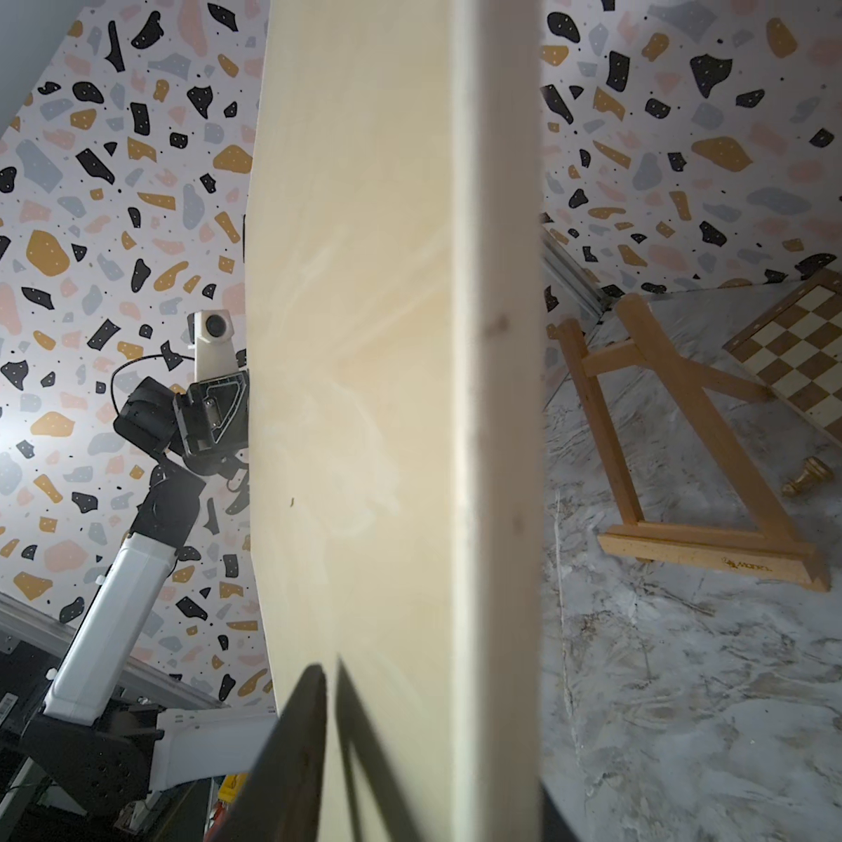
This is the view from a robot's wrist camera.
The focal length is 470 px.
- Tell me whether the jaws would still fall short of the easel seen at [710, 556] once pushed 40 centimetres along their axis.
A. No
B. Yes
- A
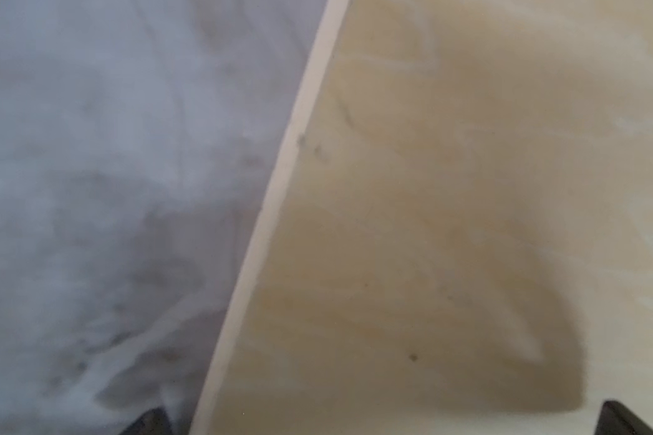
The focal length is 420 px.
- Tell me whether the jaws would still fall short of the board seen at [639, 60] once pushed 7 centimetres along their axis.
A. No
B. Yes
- A
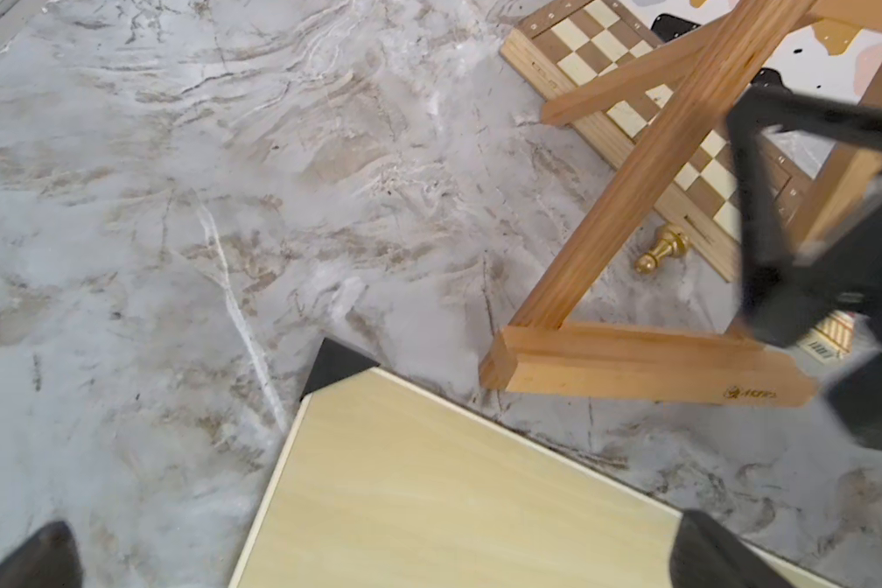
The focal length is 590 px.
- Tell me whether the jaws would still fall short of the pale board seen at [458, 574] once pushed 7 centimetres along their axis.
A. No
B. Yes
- B
